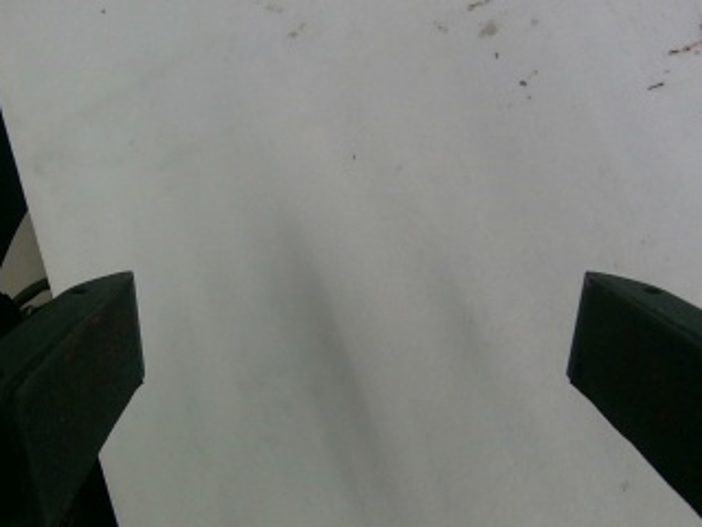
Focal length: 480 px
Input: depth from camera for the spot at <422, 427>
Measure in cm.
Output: Approx. 16.0 cm.
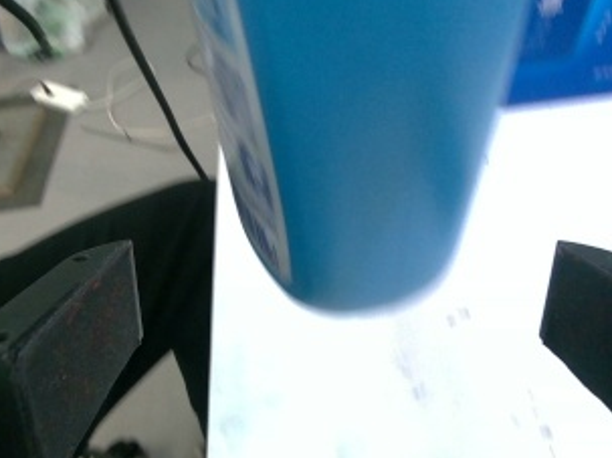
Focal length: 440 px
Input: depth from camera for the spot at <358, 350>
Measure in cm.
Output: Approx. 27.3 cm.
